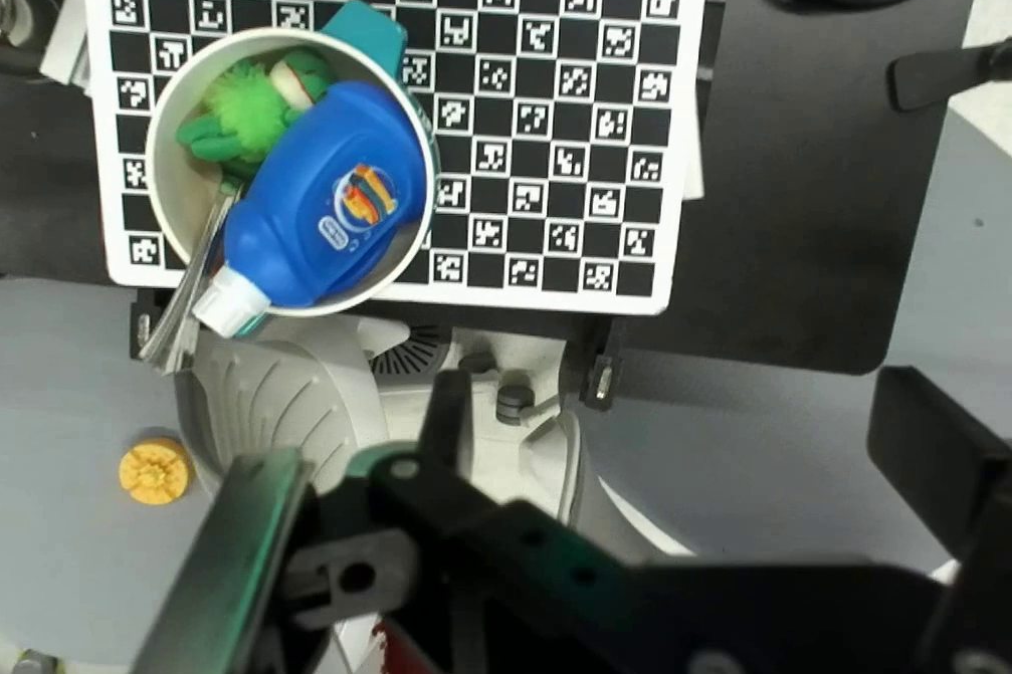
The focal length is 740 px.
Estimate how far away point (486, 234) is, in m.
0.421
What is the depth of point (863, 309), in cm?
48.7
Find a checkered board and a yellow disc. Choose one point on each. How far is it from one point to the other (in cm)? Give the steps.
Checkered board: at (552, 38), depth: about 39.7 cm
Yellow disc: at (155, 472), depth: about 81.3 cm
Difference in the image plane: about 53.9 cm
Depth difference = 81.3 - 39.7 = 41.6 cm
Distance = sqrt(difference in the image plane^2 + depth difference^2) = sqrt(53.9^2 + 41.6^2) = 68.1 cm
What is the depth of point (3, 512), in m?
0.839
